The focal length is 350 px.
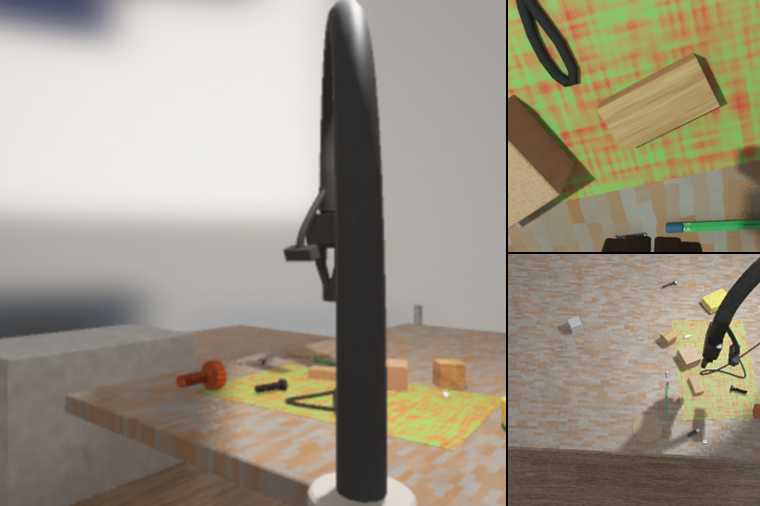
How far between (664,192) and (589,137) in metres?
0.066

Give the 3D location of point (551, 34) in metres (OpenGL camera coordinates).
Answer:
(-0.047, 0.052, -0.203)

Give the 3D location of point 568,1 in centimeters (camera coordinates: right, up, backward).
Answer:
(-3.7, 7.1, -20.2)

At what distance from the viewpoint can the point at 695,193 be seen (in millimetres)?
244

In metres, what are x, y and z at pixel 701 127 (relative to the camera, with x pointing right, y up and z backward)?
(0.044, -0.001, -0.225)

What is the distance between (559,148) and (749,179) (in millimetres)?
130

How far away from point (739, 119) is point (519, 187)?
13.9cm

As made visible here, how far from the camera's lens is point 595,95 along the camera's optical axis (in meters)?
0.221

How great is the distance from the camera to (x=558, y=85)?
22.0 cm

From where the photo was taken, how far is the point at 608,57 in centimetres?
21.2

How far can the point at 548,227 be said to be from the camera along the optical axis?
0.261 m

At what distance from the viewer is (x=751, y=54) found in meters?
0.207

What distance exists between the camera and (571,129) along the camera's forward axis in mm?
231

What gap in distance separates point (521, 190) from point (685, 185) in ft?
0.352

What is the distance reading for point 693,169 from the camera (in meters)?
0.237

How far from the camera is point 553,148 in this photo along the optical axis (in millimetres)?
227
